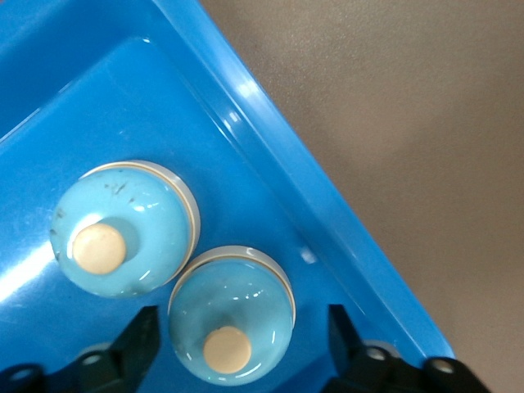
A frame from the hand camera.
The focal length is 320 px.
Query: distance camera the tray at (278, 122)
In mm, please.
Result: About 129 mm
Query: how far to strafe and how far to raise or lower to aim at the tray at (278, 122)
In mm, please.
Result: 17 mm to the right, 94 mm up
